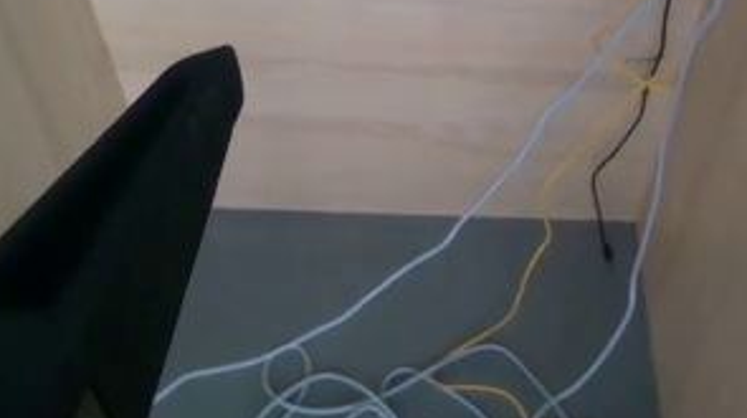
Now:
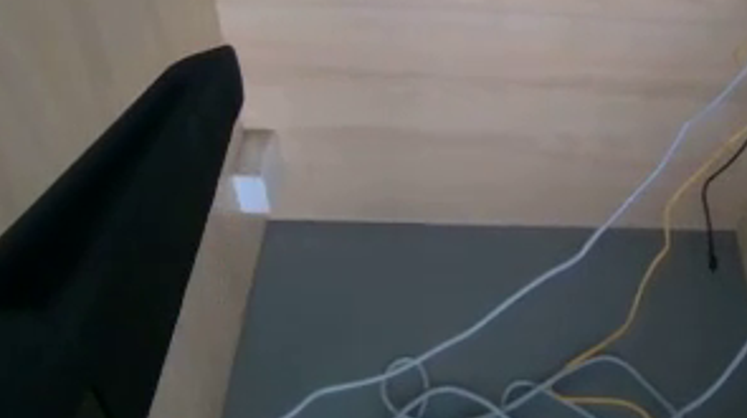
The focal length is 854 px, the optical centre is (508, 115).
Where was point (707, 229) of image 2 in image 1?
[597, 219]
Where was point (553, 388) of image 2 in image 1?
[433, 376]
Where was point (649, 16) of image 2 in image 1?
[517, 3]
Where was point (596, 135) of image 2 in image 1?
[480, 124]
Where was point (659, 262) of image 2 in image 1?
[543, 251]
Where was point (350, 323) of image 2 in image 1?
[239, 308]
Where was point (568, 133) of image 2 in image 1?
[452, 121]
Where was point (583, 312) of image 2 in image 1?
[472, 301]
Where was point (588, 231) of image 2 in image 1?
[486, 221]
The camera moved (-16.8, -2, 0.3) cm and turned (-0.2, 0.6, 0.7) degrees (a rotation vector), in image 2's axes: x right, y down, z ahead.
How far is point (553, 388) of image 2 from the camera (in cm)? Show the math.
In image 1: (433, 376)
Lens distortion: small
Corrected for the turn = (433, 376) rotated by (0.2, -0.6, -0.7) degrees = (427, 374)
Disparity in x = 427 - 553 = -126 px
Pixels from centre = 427 - 508 = -81 px
Depth = (focal length * move right - pixels from centre * move ahead) / disparity = (854 * (-16.8) - (-81) * 0.3) / (-126) = (-14347.2 - (-24.3)) / (-126) = -14322.9 / (-126) = 113.7 cm
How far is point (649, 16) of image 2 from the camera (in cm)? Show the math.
In image 1: (517, 3)
Lens distortion: small
Corrected for the turn = (517, 3) rotated by (0.2, -0.6, -0.7) degrees = (507, 0)
Disparity in x = 507 - 649 = -142 px
Pixels from centre = 507 - 508 = -1 px
Depth = (focal length * move right - pixels from centre * move ahead) / disparity = (854 * (-16.8) - (-1) * 0.3) / (-142) = (-14347.2 - (-0.3)) / (-142) = -14346.9 / (-142) = 101.0 cm
